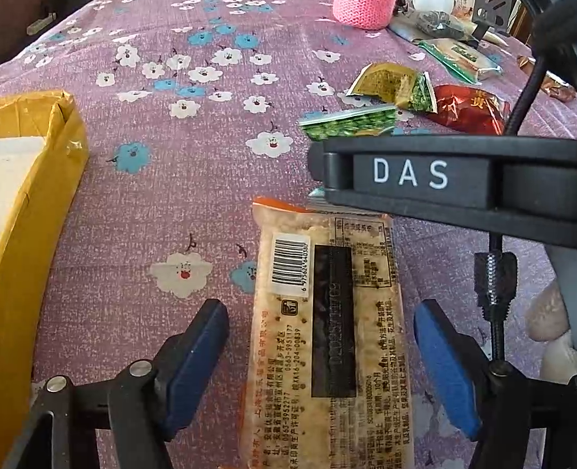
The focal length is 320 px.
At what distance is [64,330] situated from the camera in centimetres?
11.1

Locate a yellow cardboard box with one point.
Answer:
(34, 212)

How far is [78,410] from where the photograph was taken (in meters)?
0.062

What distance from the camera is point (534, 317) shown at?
0.079 meters

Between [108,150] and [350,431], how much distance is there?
19.4 centimetres

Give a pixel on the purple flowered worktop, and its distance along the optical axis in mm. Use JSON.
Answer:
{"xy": [181, 171], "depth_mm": 167}

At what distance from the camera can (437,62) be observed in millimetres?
277

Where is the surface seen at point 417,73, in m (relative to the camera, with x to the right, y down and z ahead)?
(0.100, -0.127, 0.213)

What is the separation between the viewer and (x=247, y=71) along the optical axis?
0.753ft

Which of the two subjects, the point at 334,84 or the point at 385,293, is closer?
the point at 385,293

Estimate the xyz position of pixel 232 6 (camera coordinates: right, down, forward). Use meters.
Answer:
(-0.083, -0.299, 0.342)

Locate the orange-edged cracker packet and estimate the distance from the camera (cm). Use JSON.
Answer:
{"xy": [331, 341], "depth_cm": 10.3}

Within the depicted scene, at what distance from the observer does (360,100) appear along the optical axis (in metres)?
0.224

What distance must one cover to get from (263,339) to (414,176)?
0.071 m

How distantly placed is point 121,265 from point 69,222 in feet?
0.152

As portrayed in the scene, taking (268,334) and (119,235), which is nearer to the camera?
(268,334)

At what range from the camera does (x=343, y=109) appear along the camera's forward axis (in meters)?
0.213

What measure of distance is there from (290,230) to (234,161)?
0.218ft

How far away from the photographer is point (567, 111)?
0.282 meters
